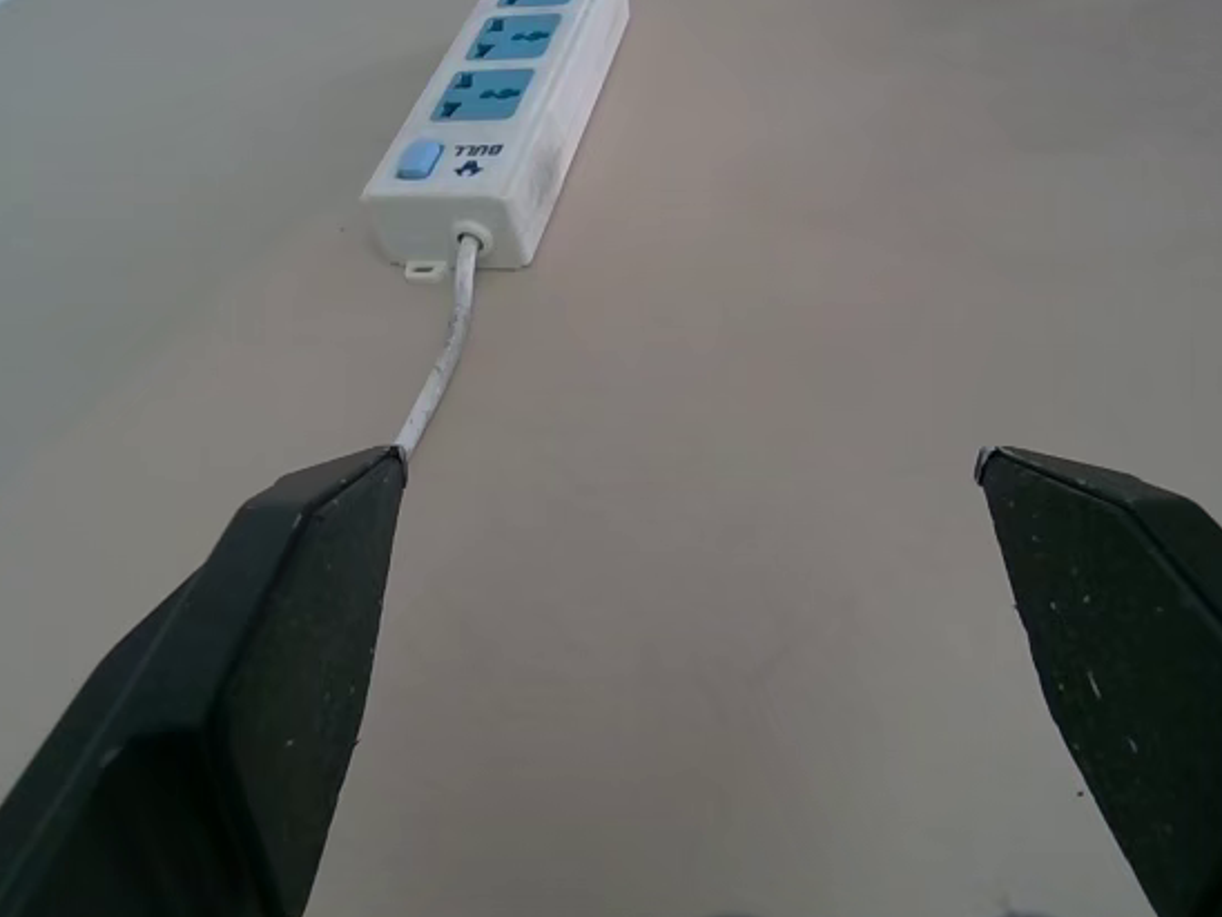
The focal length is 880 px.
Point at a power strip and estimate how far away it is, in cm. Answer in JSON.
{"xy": [478, 159], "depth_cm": 29.4}
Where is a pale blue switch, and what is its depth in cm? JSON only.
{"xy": [418, 159], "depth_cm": 29.6}
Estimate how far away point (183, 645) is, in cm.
6.2
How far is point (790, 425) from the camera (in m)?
0.246
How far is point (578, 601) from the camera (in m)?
0.221
